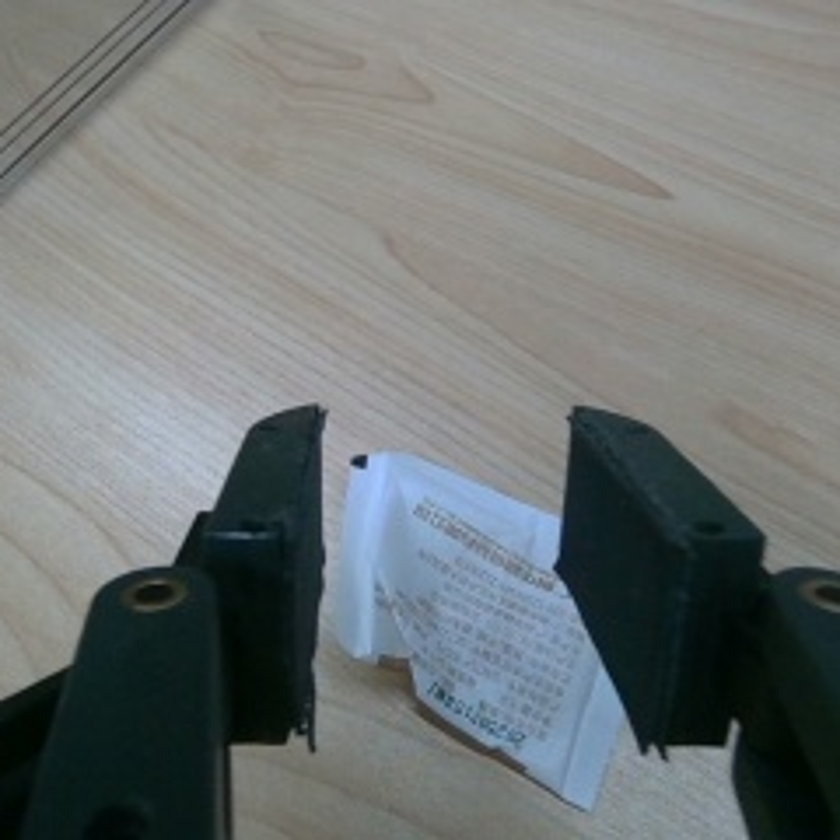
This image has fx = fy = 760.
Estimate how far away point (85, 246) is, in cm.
19.8
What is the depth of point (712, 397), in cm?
17.1
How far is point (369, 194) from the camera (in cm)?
20.2
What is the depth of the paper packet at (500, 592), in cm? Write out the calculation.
Actual size: about 4.6 cm
Edge pixels: (427, 705), (552, 514)
Apparent size = sqrt((552 - 427)^2 + (705 - 514)^2) = 228 px
Distance = focal length * actual size / apparent size = 760 * 4.6 / 228 = 15.3 cm
